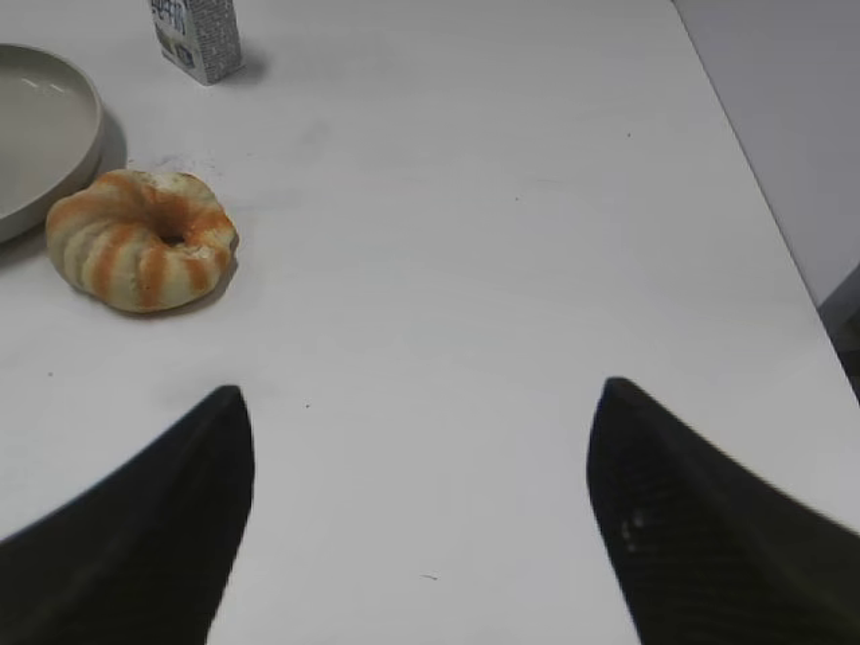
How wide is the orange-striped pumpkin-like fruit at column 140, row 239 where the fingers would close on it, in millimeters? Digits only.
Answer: 109
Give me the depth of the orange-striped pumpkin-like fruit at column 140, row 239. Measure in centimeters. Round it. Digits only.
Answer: 40
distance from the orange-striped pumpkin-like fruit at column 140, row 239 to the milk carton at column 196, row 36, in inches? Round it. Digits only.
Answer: 8
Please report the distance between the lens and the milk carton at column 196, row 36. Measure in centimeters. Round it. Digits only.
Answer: 52
